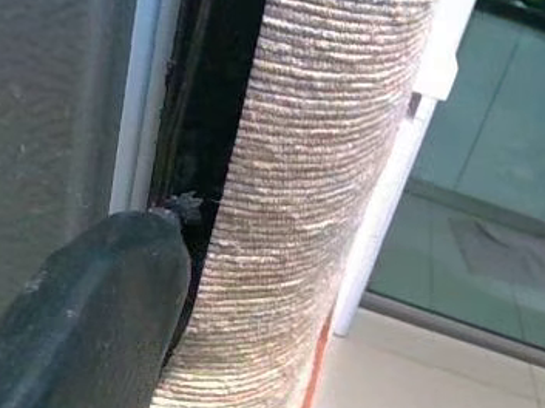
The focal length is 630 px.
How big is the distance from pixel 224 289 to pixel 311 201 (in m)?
0.022

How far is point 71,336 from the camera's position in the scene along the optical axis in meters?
0.067

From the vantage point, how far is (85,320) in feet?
0.227

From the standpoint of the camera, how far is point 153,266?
0.087 meters

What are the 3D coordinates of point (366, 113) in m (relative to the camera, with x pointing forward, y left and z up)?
(0.103, -0.016, 0.015)

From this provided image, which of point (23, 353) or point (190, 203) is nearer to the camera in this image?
point (23, 353)

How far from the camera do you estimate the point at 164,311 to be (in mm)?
90

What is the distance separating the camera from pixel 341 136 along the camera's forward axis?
10.4cm

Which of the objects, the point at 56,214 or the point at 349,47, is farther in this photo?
the point at 56,214

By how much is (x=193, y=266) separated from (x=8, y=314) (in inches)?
1.70

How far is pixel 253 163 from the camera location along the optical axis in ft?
0.328

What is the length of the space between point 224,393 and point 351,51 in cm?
7.9

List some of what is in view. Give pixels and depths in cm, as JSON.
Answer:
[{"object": "woven beige covering", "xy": [335, 107], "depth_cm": 9.6}]

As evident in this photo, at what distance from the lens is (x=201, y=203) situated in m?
0.108

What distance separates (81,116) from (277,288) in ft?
0.153

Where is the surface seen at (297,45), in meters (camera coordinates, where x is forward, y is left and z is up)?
(0.090, -0.004, 0.023)

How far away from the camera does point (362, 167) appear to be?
0.114 m

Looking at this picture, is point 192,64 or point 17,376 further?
point 192,64
